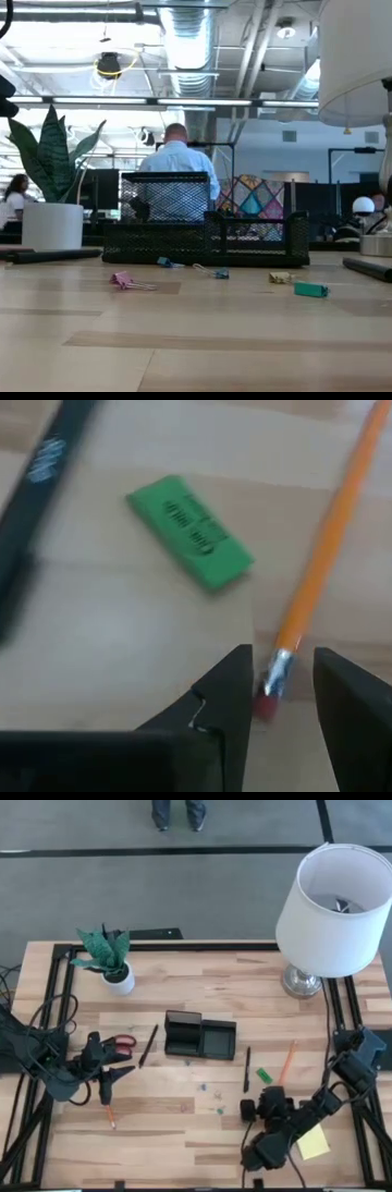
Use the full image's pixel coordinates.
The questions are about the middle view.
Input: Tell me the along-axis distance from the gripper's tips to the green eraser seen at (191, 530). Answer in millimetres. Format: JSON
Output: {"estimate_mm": 17}
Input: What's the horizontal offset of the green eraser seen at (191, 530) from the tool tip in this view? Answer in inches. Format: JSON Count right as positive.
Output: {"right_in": -1.1}
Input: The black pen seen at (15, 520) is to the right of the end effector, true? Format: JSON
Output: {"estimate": false}
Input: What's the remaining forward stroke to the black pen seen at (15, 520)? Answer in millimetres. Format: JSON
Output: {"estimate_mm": 6}
